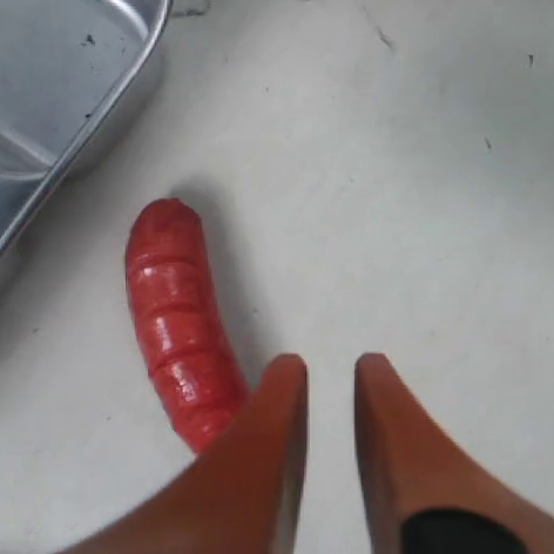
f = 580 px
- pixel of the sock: Can't see any sock
- red sausage position in the image: [174, 308]
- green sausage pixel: Not in view
